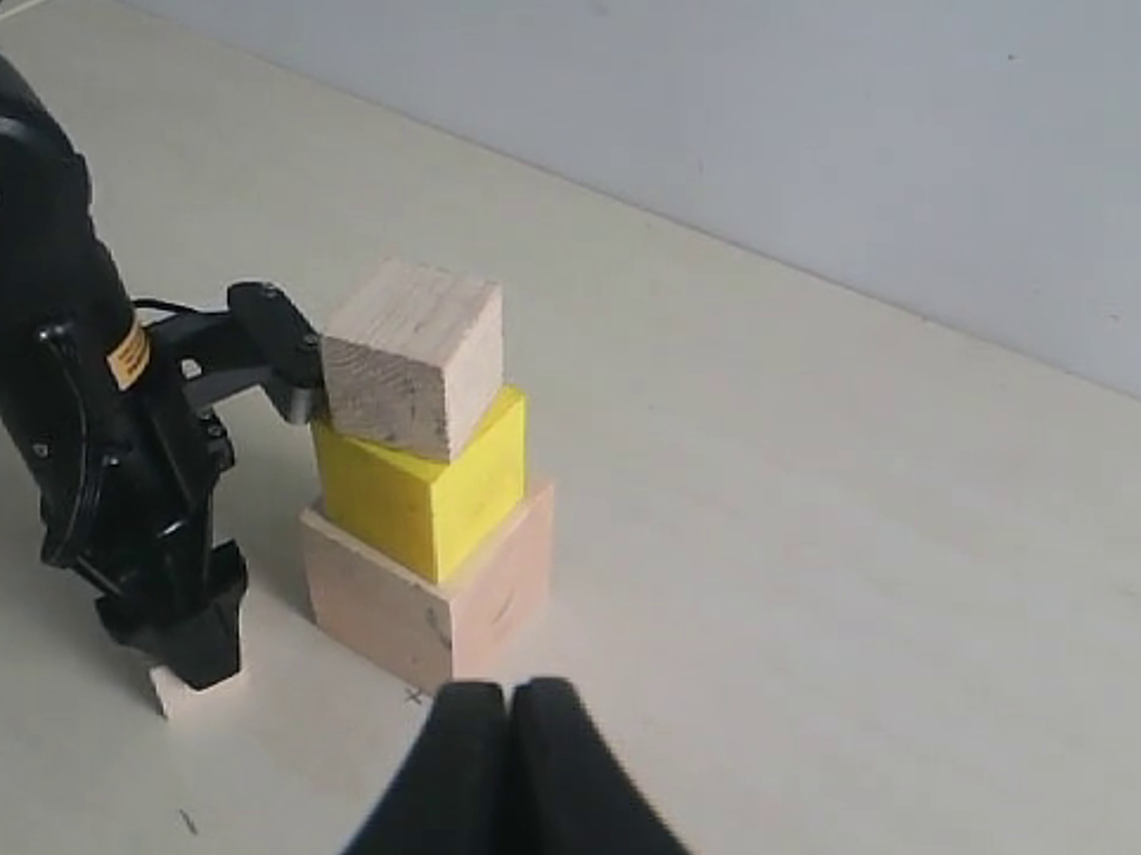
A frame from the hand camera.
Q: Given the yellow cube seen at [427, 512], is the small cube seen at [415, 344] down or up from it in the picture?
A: Up.
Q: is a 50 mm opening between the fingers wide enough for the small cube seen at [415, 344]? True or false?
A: False.
